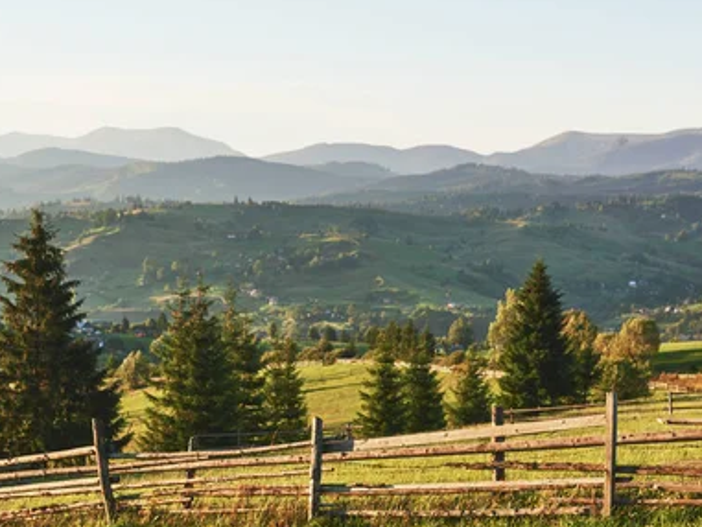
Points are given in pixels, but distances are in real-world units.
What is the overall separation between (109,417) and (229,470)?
62.0 ft

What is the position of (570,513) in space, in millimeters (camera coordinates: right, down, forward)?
(3107, 3556, 12906)

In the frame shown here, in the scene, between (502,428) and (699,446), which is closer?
(502,428)

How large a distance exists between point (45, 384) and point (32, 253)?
21.3 ft

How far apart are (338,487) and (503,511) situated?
2741 mm

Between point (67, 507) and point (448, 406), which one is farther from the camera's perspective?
point (448, 406)

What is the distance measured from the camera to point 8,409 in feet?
135

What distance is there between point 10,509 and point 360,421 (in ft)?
161

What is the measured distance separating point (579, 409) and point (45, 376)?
27031mm

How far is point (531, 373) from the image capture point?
6277 cm

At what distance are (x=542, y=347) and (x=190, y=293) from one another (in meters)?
25.0

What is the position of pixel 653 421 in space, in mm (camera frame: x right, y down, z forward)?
(13001, 6819, 39477)

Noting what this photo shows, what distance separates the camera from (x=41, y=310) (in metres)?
42.3

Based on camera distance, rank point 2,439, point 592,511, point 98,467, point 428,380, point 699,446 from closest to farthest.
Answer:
point 592,511
point 98,467
point 699,446
point 2,439
point 428,380

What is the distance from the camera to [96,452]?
1612cm

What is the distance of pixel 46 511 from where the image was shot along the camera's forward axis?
16215 millimetres

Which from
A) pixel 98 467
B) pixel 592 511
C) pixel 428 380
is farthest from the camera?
pixel 428 380

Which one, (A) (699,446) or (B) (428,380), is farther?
(B) (428,380)

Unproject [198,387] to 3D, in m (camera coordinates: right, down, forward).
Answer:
(-8.88, 7.23, 51.26)

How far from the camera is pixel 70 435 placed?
4133cm

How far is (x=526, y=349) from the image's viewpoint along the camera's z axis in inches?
2490

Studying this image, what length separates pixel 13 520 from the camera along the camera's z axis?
16.5 m

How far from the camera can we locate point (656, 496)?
13.2 meters
